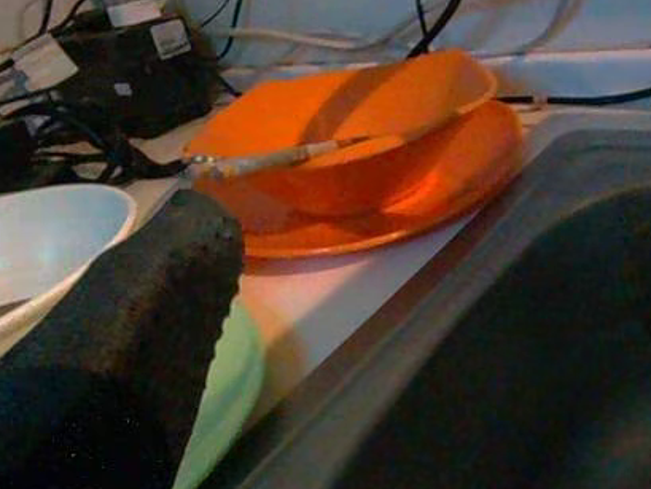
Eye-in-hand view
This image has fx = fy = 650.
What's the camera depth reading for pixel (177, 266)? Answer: 3.2 inches
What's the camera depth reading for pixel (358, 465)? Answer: 9.1 inches
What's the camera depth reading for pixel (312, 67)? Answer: 23.3 inches
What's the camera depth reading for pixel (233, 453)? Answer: 9.3 inches
